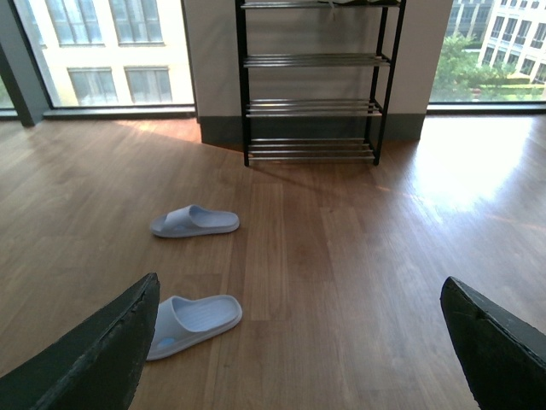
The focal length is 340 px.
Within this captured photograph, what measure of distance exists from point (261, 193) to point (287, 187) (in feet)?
0.32

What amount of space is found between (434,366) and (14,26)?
197.7 cm

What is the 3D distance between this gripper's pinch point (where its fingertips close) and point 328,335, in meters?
0.62

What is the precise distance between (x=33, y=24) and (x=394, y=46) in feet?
5.13

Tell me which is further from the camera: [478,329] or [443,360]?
[443,360]

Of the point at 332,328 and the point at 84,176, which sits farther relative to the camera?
the point at 84,176

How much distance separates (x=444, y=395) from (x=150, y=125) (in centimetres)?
159.6

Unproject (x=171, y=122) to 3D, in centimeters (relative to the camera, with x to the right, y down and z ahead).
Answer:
(-51.1, -43.6, 170.9)

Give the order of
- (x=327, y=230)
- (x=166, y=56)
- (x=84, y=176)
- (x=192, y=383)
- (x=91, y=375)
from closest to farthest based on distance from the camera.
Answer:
1. (x=91, y=375)
2. (x=192, y=383)
3. (x=327, y=230)
4. (x=84, y=176)
5. (x=166, y=56)

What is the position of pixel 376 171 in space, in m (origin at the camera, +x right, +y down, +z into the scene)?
(0.388, -0.142, 1.274)

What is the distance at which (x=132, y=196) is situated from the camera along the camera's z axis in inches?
43.92

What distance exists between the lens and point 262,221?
99.1 cm

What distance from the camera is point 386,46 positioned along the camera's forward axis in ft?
4.15

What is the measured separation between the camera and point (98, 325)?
0.242 ft

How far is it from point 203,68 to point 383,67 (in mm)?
694

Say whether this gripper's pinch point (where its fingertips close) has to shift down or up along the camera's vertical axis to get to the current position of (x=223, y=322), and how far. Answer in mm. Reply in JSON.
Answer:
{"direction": "down", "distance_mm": 202}

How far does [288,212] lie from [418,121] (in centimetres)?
82.9

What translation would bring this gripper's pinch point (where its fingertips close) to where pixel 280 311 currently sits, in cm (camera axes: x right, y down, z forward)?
(0.7, 19.4, 62.0)

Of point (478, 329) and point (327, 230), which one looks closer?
point (478, 329)

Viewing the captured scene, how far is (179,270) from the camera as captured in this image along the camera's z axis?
82.0 centimetres

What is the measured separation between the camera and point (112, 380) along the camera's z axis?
2.93 inches

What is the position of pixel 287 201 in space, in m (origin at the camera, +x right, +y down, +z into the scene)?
(0.044, -0.026, 1.091)

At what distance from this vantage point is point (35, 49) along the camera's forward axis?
1549mm

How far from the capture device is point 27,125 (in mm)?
1643

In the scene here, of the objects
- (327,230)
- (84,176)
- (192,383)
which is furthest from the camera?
(84,176)

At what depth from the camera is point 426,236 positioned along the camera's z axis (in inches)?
36.46

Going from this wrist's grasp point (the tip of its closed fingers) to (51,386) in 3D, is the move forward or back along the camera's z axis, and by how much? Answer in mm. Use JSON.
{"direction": "back", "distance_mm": 42}
